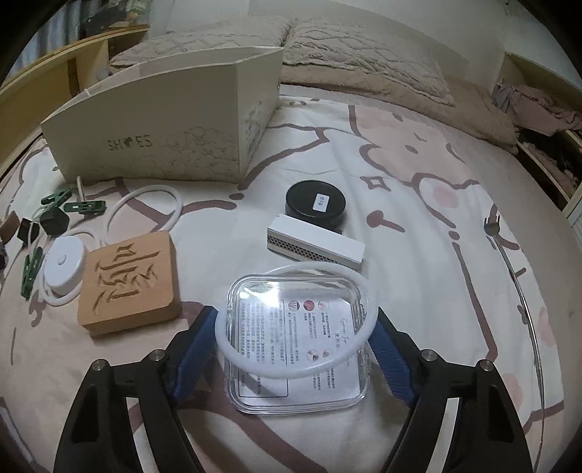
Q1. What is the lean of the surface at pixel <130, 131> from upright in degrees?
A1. 3

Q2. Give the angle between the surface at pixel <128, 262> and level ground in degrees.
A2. 6

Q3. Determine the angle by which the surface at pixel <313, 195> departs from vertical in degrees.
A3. 87

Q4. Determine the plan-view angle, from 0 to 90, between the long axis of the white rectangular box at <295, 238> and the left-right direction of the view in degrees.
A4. 23

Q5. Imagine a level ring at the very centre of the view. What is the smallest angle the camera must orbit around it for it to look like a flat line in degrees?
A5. 49

